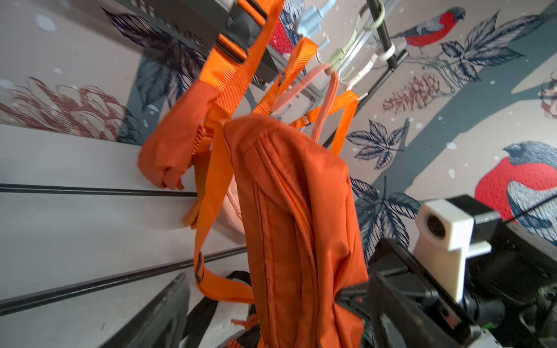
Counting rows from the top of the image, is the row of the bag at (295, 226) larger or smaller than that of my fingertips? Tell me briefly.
The row number is smaller for the bag at (295, 226).
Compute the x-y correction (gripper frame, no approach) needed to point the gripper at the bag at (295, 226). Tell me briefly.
Go 1.6 cm to the right and 3.3 cm down.
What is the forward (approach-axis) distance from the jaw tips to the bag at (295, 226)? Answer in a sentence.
Moving straight along its axis, the tool tip reaches the level of the bag at (295, 226) after 7.3 cm.
